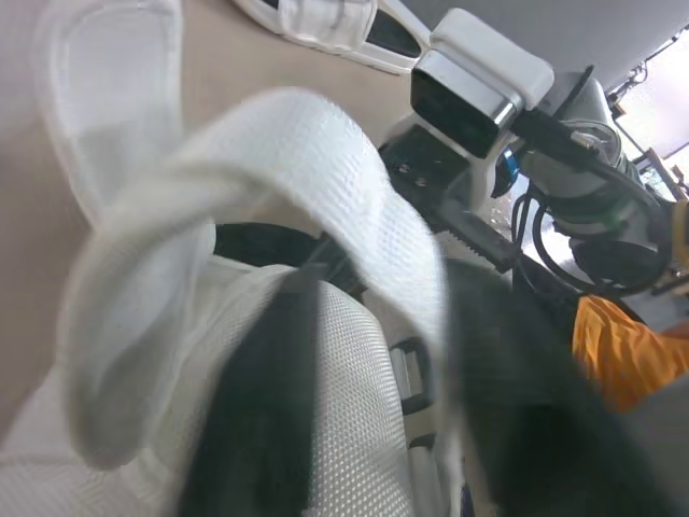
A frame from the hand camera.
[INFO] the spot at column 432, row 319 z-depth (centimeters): 6.9
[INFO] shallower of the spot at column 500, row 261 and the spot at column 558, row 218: spot at column 500, row 261
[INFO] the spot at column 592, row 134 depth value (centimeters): 23.6
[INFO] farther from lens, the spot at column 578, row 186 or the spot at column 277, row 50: spot at column 277, row 50
